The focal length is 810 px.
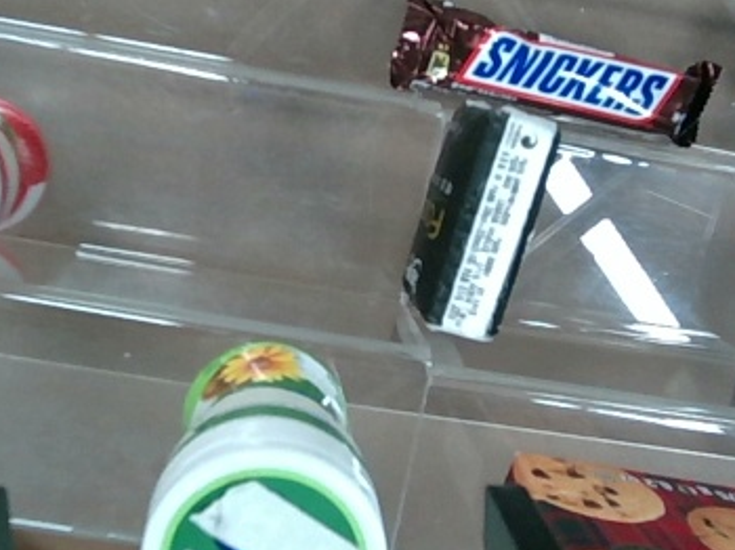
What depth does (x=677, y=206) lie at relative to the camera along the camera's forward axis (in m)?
0.41

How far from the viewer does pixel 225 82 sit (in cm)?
38.0

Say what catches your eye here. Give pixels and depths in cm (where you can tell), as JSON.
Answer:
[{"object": "clear stepped rack", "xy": [148, 347]}, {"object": "green gum", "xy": [261, 536], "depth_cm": 17.8}]

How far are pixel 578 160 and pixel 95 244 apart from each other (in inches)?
9.47

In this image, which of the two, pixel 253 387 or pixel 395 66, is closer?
pixel 253 387

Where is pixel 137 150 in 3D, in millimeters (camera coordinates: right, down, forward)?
(-111, -61, 381)

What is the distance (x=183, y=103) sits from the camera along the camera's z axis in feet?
1.25

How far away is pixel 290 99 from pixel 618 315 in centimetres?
19.6

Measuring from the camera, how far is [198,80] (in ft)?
1.24

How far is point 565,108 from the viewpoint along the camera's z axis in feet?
1.17

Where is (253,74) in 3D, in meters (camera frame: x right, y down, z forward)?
(-0.055, -0.097, 0.381)

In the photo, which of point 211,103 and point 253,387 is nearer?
point 253,387

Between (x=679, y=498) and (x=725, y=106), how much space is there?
23.0cm

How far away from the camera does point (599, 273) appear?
0.41 m

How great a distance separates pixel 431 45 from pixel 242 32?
0.09m

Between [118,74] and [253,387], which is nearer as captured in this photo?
[253,387]

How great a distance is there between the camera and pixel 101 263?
14.91 inches

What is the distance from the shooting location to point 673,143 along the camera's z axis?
1.228 feet
